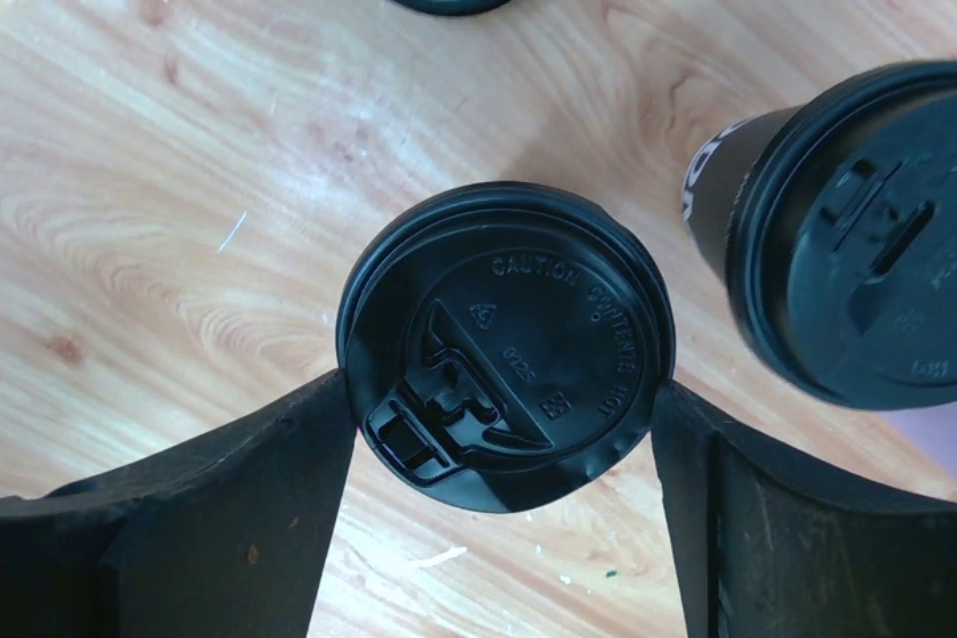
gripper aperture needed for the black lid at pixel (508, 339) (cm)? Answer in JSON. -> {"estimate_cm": 8.2}
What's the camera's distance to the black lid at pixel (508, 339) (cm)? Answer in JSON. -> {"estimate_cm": 14.0}
